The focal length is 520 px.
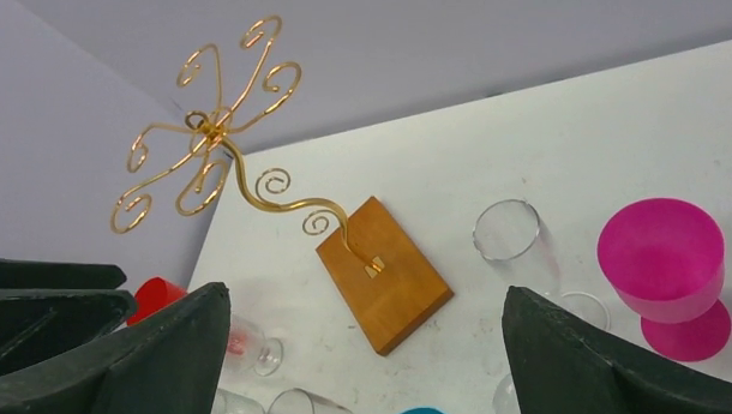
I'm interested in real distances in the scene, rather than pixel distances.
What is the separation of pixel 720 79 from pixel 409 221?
407 mm

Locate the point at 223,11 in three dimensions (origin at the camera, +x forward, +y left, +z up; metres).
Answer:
(0.749, 0.201, 0.276)

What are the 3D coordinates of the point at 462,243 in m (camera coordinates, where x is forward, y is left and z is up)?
(0.668, -0.124, -0.047)

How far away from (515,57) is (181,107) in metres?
0.601

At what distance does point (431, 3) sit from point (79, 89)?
579mm

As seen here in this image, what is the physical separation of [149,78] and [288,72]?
0.265 meters

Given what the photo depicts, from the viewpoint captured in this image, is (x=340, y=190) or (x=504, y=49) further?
(x=340, y=190)

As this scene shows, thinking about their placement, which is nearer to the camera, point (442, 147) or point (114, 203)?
point (442, 147)

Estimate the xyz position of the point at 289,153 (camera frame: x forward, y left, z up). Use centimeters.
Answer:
(98.7, 14.3, 10.0)

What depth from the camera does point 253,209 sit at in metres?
0.959

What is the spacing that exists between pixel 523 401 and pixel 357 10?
2.162 feet

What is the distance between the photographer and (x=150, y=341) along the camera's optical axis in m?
0.097

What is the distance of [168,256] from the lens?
0.944 m

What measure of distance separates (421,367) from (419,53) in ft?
1.418

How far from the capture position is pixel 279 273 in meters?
0.834

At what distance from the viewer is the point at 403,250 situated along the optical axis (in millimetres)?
689

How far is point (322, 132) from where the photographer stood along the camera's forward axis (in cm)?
95.8

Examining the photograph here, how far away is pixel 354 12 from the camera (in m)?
0.710

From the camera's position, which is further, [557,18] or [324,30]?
[324,30]

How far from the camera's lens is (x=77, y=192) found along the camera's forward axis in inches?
32.45

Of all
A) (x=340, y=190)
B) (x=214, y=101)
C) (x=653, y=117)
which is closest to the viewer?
(x=653, y=117)

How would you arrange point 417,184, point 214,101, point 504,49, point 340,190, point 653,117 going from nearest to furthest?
point 653,117 → point 504,49 → point 417,184 → point 340,190 → point 214,101

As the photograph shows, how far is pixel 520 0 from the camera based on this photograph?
2.097ft
